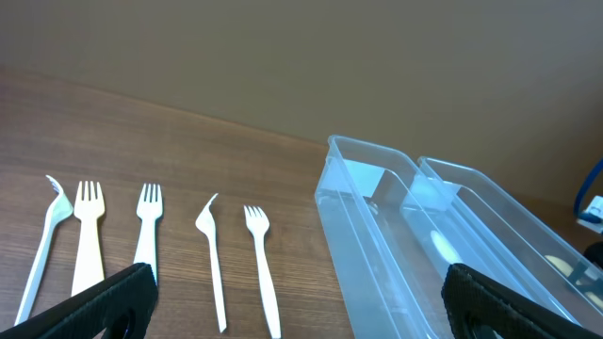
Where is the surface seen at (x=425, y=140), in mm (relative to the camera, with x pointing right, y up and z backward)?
(276, 66, -681)

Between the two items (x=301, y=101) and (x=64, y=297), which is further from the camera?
(x=301, y=101)

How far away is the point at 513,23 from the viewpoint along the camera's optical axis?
0.562 meters

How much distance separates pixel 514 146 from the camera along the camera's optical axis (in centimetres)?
71.2

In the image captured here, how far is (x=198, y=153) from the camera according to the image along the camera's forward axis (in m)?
0.476

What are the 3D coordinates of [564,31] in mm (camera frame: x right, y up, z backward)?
(503, 266, -579)

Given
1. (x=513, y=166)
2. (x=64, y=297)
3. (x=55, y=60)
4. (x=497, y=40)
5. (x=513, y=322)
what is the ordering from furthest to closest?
(x=513, y=166)
(x=497, y=40)
(x=55, y=60)
(x=64, y=297)
(x=513, y=322)

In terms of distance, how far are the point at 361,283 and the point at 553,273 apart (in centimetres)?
27.4

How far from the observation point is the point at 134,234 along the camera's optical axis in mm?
309

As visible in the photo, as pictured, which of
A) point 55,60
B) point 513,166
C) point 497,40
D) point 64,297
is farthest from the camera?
point 513,166

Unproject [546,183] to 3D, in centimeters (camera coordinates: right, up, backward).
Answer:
(63.5, -3.3, -78.4)

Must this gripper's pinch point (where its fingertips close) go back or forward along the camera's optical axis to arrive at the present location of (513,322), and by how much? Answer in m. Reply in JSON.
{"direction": "back", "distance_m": 0.030}

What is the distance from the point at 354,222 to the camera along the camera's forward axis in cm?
32.2

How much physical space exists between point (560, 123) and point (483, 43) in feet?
0.984

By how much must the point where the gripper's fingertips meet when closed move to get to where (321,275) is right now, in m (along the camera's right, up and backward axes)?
(0.023, -0.084, -0.247)

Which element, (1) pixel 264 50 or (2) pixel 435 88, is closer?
(1) pixel 264 50

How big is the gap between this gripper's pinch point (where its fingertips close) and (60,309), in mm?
59

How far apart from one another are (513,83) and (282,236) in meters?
0.588

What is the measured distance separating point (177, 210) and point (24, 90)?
351 millimetres

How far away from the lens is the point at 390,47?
22.24 inches

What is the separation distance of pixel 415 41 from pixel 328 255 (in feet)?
1.413

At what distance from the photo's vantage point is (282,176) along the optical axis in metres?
0.497

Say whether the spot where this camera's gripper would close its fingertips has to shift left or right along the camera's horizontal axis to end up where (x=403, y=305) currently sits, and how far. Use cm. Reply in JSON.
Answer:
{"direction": "right", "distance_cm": 7.6}

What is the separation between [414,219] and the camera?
46.8 centimetres

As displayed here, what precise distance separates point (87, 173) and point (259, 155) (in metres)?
0.252

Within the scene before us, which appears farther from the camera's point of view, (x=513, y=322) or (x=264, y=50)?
(x=264, y=50)

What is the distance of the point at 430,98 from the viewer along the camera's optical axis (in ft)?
2.058
